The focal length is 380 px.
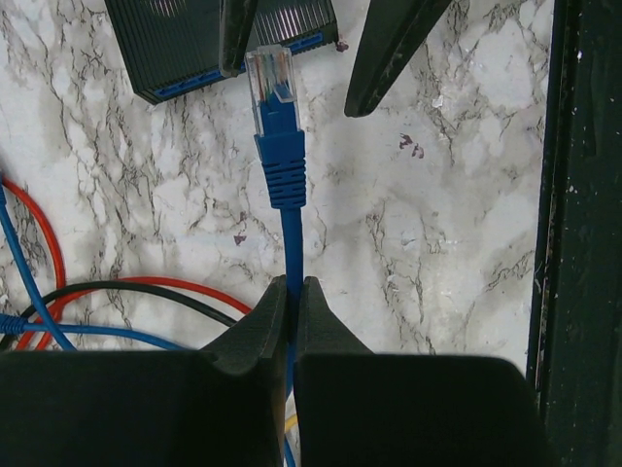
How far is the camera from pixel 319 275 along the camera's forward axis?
0.905ft

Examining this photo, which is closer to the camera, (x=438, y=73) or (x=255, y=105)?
(x=255, y=105)

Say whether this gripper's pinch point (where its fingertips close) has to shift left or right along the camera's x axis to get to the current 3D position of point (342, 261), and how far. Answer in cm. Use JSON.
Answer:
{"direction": "right", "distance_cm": 2.7}

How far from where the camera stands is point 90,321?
11.51 inches

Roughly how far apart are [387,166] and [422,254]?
6.6 cm

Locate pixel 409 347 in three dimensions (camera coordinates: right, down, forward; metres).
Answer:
(0.069, 0.079, 0.275)

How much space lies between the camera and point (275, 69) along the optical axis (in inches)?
3.87

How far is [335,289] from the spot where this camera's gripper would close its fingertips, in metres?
0.13

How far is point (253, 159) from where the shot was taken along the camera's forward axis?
27.3 cm

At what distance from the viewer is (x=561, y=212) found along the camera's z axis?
0.853 ft

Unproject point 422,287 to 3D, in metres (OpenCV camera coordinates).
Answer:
(0.077, 0.035, 0.271)

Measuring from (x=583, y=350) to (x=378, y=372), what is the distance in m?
0.30

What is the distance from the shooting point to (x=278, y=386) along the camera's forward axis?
0.10m

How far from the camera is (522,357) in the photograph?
270mm

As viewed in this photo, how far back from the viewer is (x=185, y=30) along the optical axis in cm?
24.2

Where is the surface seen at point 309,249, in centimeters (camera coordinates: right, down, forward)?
(-0.3, 0.8, 27.5)

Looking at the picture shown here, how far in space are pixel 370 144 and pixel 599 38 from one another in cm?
16.5

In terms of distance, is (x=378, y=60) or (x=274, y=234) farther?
(x=274, y=234)

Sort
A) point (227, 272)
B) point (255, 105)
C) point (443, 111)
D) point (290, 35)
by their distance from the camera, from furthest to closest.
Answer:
1. point (227, 272)
2. point (443, 111)
3. point (290, 35)
4. point (255, 105)

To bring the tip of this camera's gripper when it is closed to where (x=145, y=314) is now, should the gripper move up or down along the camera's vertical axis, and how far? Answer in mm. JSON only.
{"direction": "down", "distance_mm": 39}

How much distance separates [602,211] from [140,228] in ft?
1.07

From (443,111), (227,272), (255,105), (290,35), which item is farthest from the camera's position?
(227,272)

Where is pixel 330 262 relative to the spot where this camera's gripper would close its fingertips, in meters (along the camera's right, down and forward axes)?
(0.019, -0.002, 0.125)

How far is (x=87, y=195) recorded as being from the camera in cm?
28.4

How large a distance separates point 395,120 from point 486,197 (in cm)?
8.3
